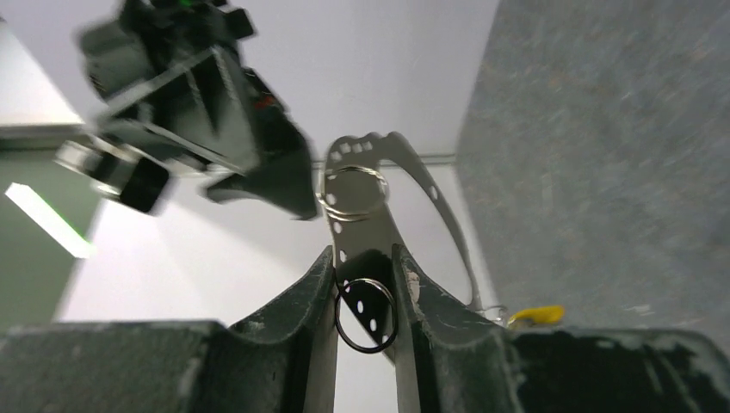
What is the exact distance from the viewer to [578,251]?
50.8cm

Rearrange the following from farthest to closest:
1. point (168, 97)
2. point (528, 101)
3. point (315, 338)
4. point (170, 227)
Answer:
point (170, 227)
point (528, 101)
point (168, 97)
point (315, 338)

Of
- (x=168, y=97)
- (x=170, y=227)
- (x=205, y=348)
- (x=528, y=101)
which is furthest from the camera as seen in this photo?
(x=170, y=227)

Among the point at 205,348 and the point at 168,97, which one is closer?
the point at 205,348

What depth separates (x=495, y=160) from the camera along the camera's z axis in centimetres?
75.6

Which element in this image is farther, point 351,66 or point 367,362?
point 351,66

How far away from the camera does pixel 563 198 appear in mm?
537

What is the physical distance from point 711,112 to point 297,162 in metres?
0.355

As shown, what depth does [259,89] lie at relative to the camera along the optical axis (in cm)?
26.6

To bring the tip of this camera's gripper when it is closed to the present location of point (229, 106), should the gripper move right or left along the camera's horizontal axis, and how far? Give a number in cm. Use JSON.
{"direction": "left", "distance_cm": 8.0}

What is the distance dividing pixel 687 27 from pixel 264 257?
32.63 inches

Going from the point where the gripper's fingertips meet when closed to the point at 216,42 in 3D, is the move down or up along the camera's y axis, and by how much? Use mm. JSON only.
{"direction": "up", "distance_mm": 147}

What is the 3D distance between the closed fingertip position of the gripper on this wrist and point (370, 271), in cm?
1.3

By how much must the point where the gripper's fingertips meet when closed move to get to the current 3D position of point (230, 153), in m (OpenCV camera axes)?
(-0.075, -0.048, 0.053)

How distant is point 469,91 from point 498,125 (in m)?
0.218

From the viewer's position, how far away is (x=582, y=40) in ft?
1.563

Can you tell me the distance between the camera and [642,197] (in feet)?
1.297

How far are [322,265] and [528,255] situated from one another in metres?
0.602

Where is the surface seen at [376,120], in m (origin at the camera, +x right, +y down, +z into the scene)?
(0.015, -0.225, 0.956)

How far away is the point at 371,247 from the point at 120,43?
0.894ft

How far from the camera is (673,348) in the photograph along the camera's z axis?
3.2cm

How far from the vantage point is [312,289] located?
0.099m

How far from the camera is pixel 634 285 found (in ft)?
1.354

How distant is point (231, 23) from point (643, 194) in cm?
44.2

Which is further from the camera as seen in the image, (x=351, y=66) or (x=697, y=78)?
(x=351, y=66)

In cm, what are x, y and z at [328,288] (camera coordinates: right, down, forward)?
(-1.2, 2.3, 10.4)

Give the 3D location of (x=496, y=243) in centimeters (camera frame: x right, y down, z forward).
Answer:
(26.0, 7.3, 77.3)
